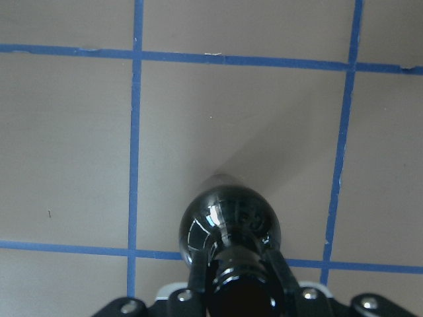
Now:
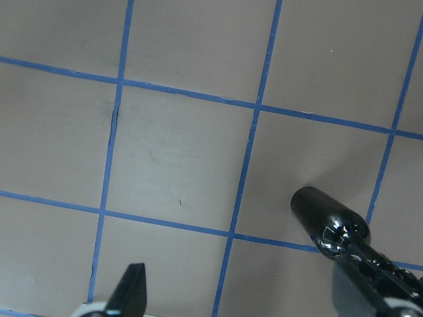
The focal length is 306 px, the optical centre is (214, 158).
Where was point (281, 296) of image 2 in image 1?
out of view
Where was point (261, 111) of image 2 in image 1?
[143, 62]
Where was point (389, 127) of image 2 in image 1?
[345, 61]
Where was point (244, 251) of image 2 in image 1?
[155, 274]
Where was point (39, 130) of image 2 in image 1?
out of view
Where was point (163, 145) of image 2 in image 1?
[9, 132]
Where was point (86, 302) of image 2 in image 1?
out of view
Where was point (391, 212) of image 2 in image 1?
[367, 192]
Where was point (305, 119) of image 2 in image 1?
[212, 65]
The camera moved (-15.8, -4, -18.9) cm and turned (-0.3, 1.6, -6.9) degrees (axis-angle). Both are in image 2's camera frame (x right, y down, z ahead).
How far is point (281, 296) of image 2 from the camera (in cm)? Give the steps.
Match in image 1: out of view, so can't triangulate
Estimated depth ≈ 58.5 cm
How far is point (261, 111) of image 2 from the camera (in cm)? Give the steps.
Match in image 1: (143, 62)
Lens distortion: small
With the camera's turn undone = (143, 62) rotated by (0.3, -1.6, 6.9) degrees = (146, 51)
Shift in x = 146 - 261 = -115 px
Pixels from centre = 146 - 214 = -68 px
Depth = (focal length · move right - pixels from centre · move ahead) / shift = (306 · (-15.8) - (-68) · (-18.9)) / (-115) = (-4834.8 - 1285.2) / (-115) = -6120 / (-115) = 53.2 cm
